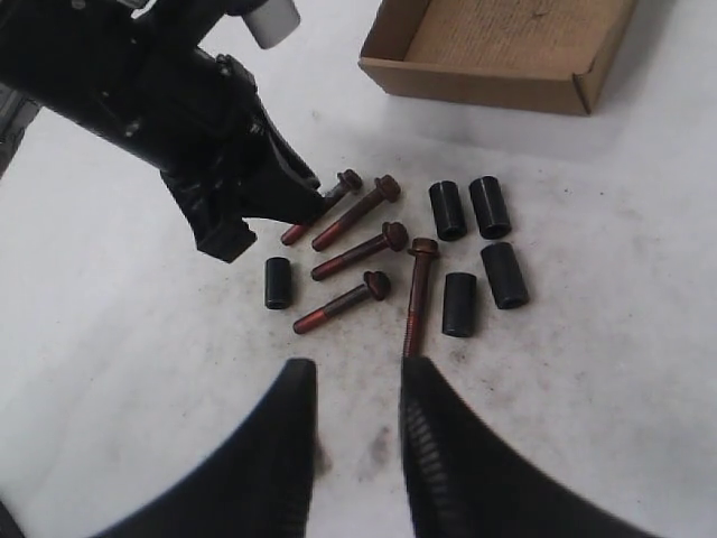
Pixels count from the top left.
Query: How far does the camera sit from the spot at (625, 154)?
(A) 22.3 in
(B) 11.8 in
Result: B
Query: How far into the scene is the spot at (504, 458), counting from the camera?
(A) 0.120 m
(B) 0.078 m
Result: B
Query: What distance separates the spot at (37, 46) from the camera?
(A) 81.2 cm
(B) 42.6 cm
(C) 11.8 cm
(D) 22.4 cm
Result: D
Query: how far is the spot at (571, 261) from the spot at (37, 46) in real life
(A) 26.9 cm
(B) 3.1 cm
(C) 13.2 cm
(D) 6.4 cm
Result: A
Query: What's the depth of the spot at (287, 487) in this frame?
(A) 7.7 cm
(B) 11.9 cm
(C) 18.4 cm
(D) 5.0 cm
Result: A
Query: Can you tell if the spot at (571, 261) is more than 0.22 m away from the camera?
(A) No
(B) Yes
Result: B
